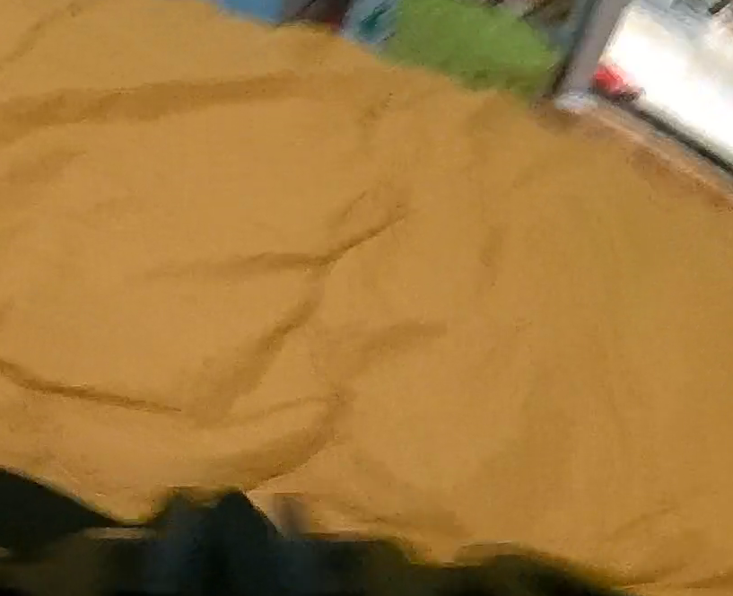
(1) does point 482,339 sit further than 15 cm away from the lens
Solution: yep
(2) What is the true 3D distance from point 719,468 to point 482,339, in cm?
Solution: ~11.7 cm
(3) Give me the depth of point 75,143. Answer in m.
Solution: ~0.272 m
